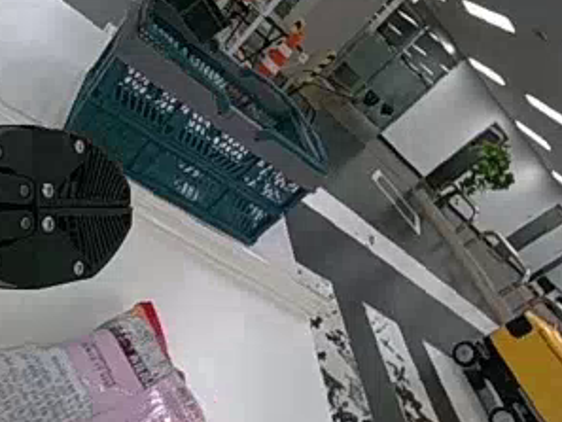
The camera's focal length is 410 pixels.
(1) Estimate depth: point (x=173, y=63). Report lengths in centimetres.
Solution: Looks like 40.8 centimetres.
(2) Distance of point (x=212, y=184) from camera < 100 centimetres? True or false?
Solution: True
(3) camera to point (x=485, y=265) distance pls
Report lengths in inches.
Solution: 292.5 inches or so.
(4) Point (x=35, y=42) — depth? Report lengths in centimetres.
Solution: 54.2 centimetres or so.
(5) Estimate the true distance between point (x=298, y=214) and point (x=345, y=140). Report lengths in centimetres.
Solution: The distance is about 392.4 centimetres.
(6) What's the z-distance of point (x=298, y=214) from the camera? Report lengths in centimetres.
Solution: It's 300.5 centimetres away.
